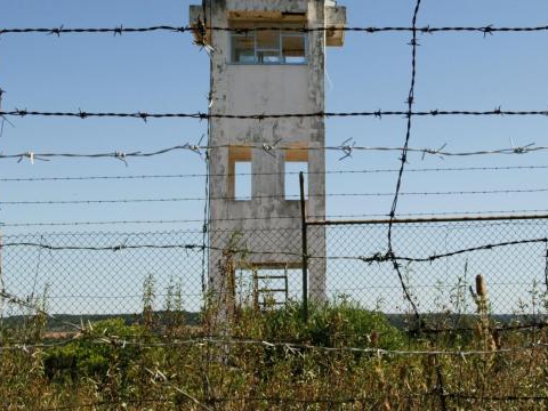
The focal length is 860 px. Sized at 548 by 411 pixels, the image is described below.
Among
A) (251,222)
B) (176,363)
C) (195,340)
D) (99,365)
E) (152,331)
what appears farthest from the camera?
(251,222)

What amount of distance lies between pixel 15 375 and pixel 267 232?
10749 mm

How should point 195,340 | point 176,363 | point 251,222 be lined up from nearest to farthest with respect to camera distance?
point 195,340 → point 176,363 → point 251,222

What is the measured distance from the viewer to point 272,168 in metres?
16.8

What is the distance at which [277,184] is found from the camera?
16674 mm

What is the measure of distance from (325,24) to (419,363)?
41.1 ft

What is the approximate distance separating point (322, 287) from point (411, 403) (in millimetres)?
11068

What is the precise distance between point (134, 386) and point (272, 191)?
1080cm

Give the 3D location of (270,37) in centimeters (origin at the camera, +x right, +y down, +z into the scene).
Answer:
(-9, -368, 1875)

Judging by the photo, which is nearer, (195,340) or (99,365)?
(195,340)

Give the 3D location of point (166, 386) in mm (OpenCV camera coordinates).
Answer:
(-646, 1083, 5132)

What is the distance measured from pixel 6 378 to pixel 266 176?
39.1ft

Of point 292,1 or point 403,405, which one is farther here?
point 292,1

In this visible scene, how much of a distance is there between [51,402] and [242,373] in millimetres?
1579

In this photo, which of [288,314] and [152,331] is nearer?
[152,331]

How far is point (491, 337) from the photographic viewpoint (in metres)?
4.42

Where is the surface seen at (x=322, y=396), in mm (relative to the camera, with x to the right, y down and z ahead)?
(296, 1166, 5243)

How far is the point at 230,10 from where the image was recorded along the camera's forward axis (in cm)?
1736

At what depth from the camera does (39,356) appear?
198 inches

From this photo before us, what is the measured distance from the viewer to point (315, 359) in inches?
284

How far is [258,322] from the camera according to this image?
566 centimetres

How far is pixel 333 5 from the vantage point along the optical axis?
18081 mm

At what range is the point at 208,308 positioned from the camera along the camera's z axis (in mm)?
4601
